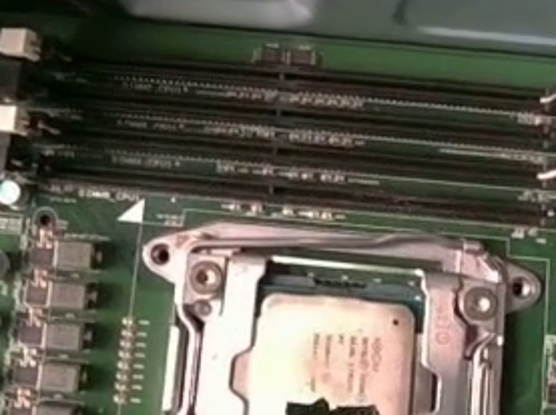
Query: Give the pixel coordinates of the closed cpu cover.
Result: (227, 347)
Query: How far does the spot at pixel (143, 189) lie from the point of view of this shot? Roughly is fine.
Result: 21 cm
